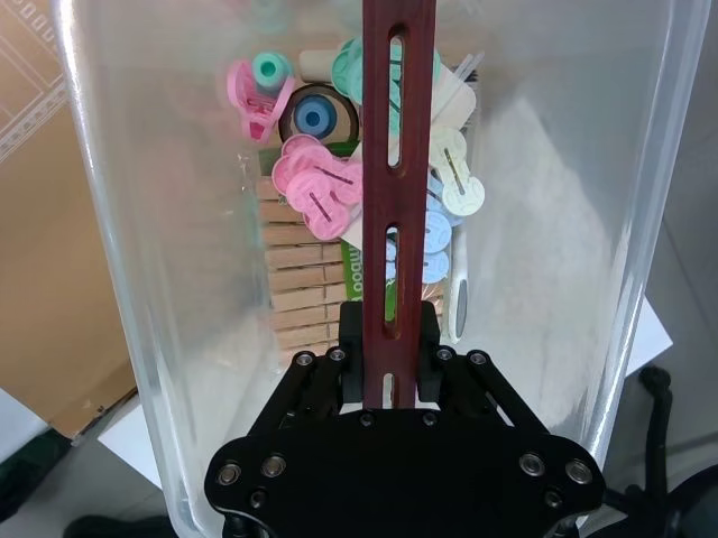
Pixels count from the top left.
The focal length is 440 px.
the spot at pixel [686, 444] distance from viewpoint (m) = 1.17
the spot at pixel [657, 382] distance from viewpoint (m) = 1.05
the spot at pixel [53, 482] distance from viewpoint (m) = 1.04
